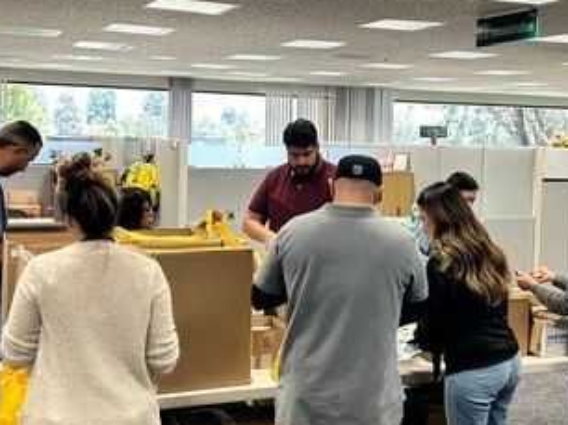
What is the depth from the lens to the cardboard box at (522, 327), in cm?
355.7
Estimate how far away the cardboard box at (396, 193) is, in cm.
660.9
